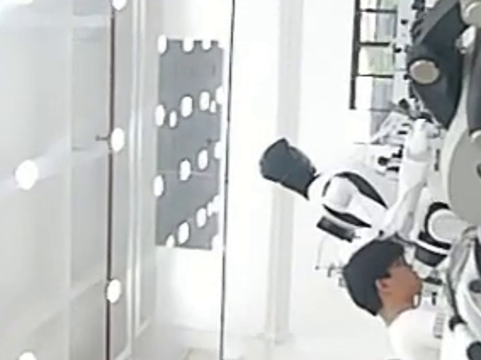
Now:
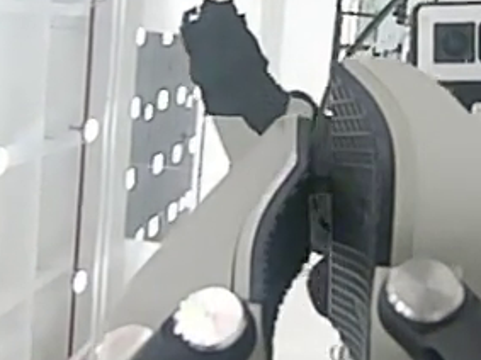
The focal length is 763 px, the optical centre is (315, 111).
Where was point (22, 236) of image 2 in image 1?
[56, 248]
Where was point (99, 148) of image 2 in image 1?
[126, 157]
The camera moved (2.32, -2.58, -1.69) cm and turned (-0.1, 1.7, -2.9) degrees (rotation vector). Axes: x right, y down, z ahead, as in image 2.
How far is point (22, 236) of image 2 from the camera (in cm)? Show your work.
Same point in image 1: (56, 248)
Lens distortion: small
Corrected for the turn = (56, 248) rotated by (0.1, -1.7, 2.9) degrees = (24, 234)
Disparity in x = 24 - 22 = 2 px, too small to triangulate
Depth ≈ 751.8 cm
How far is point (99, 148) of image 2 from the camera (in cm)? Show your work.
Same point in image 1: (126, 157)
Lens distortion: small
Corrected for the turn = (126, 157) rotated by (0.1, -1.7, 2.9) degrees = (100, 146)
Disparity in y = 146 - 148 = -2 px, too small to triangulate
Depth ≈ 847.5 cm
